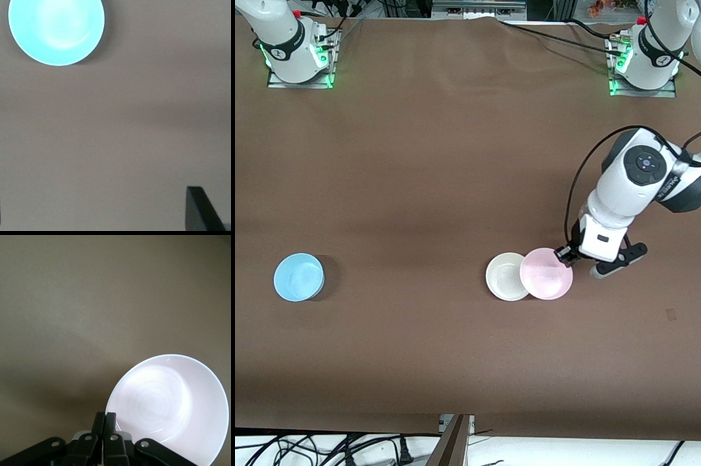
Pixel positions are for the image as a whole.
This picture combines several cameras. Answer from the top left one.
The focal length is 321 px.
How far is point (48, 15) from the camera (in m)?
0.429
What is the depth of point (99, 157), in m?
0.491
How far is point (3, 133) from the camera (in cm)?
48.3
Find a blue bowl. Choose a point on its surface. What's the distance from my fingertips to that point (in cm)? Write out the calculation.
Where the fingertips would meet: pixel (95, 193), depth: about 16.4 cm
Blue bowl: pixel (57, 15), depth: about 43.0 cm
Forward = object depth - fingertip depth = 43.0 - 16.4 = 26.6 cm
Right of the fingertips: about -6.9 cm
Down from the fingertips: about -14.2 cm
Total distance = sqrt(forward^2 + right^2 + down^2) = sqrt(26.6^2 + (-6.9)^2 + (-14.2)^2) = 30.9 cm
